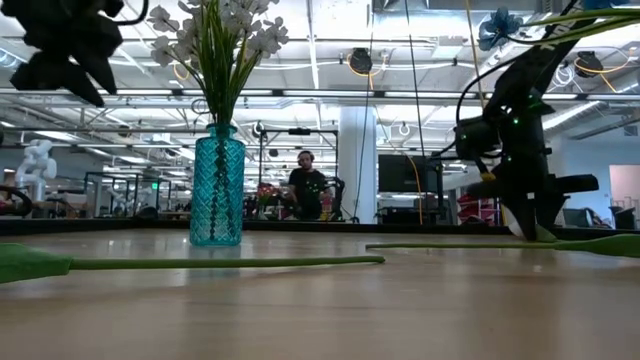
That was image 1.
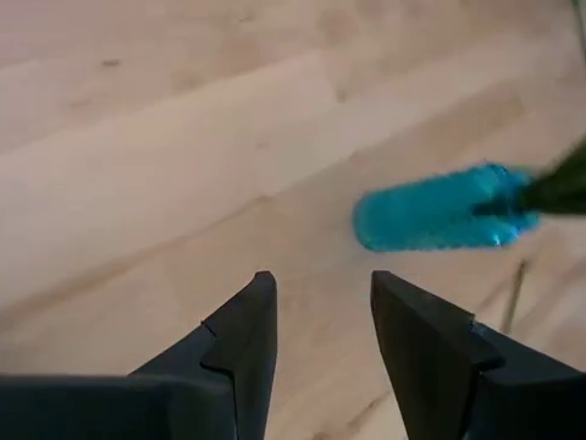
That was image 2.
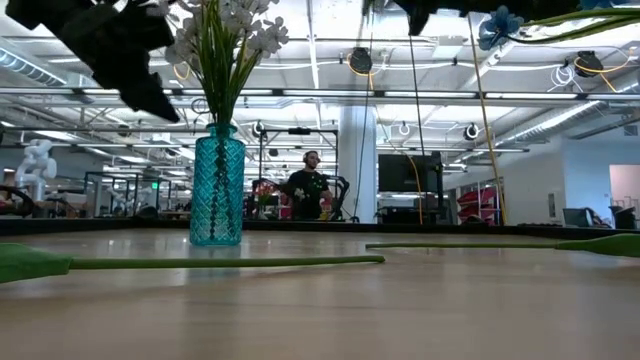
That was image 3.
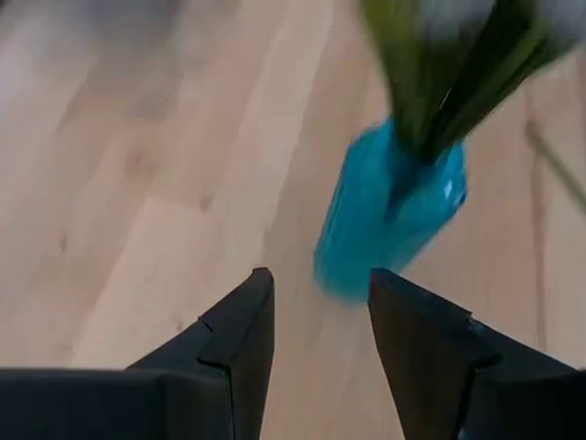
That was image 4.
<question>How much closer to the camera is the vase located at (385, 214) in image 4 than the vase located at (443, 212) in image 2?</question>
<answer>3.5 inches</answer>
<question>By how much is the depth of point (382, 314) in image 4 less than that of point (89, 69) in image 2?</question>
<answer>6.1 inches</answer>
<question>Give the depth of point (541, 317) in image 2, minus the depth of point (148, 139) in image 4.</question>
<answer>5.4 inches</answer>
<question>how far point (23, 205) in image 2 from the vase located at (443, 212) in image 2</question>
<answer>Around 10.2 inches</answer>
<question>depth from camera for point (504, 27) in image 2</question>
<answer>Around 18.3 inches</answer>
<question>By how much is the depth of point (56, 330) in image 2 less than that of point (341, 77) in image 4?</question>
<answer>4.9 inches</answer>
